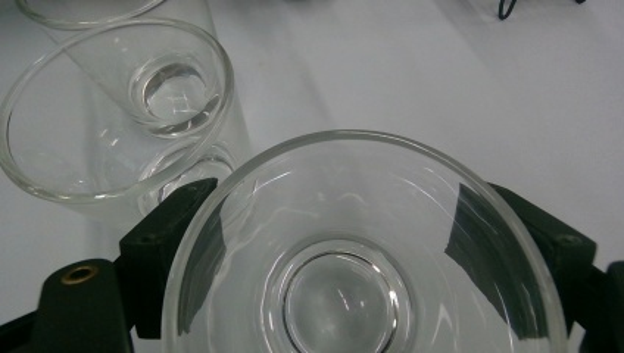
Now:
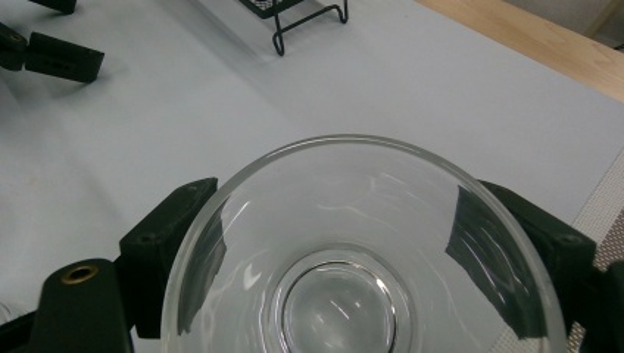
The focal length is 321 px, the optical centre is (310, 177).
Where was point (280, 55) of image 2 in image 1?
[501, 18]
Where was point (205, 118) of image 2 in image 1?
[415, 56]
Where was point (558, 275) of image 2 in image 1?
on the gripper
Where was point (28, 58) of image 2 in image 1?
moved
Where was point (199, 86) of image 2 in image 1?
[414, 25]
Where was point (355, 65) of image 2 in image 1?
[581, 49]
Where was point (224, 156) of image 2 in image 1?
[428, 95]
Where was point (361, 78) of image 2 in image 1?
[585, 64]
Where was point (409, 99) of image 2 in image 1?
out of view
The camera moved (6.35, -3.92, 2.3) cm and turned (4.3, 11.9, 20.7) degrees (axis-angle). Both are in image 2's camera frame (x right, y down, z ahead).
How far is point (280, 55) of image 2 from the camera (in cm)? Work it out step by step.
In image 1: (501, 18)
Lens distortion: small
With the camera's turn undone = (501, 18) rotated by (-4.3, -11.9, -20.7) degrees = (361, 18)
Parallax in x = 361 - 280 = 81 px
Pixels from centre = 361 - 310 = 51 px
Depth = (focal length × move right - pixels from centre × move ahead) / parallax = (321 × 6.35 - 51 × 2.3) / 81 = (2038.35 - 117.3) / 81 = 1921.05 / 81 = 23.7 cm
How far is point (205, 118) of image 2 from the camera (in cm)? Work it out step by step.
In image 1: (415, 56)
Lens distortion: small
With the camera's turn undone = (415, 56) rotated by (-4.3, -11.9, -20.7) degrees = (303, 70)
Parallax in x = 303 - 205 = 98 px
Pixels from centre = 303 - 310 = -7 px
Depth = (focal length × move right - pixels from centre × move ahead) / parallax = (321 × 6.35 - (-7) × 2.3) / 98 = (2038.35 - (-16.1)) / 98 = 2054.45 / 98 = 21.0 cm
